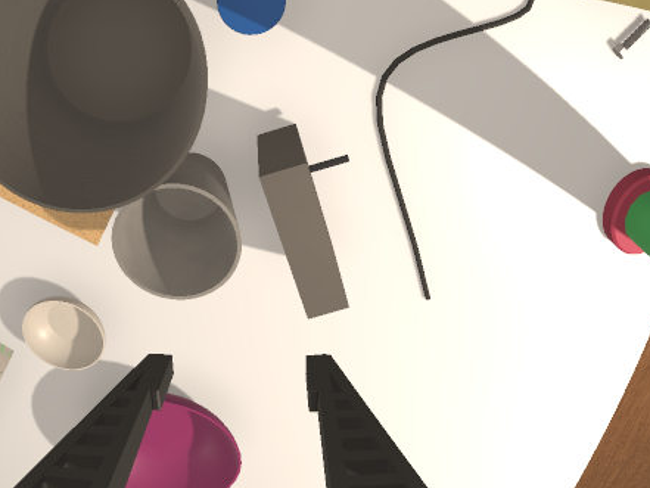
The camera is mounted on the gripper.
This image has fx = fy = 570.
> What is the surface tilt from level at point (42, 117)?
80 deg
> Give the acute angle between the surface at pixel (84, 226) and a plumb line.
59 deg
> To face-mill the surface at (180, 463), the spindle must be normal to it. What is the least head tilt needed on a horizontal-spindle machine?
56 deg
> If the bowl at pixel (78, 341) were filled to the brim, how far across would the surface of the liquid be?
79 mm
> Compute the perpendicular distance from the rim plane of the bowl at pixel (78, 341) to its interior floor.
25 mm
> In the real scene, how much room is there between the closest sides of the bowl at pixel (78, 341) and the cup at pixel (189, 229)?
110 mm
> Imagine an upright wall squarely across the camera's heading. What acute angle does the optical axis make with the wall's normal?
61 deg
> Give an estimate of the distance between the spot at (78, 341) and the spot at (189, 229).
179 mm
